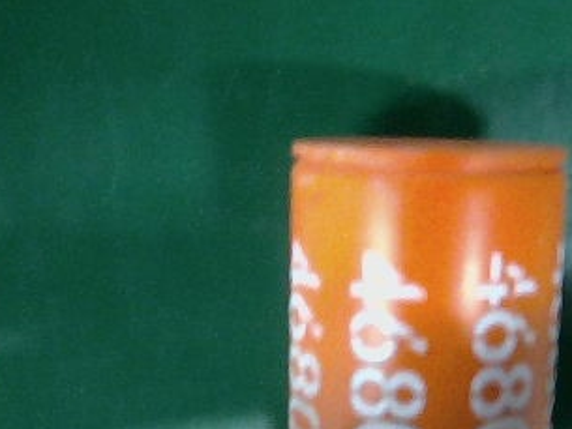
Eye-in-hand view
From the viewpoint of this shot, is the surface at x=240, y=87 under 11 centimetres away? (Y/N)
N
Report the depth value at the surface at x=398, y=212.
13 centimetres
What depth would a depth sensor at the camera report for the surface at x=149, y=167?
16 centimetres
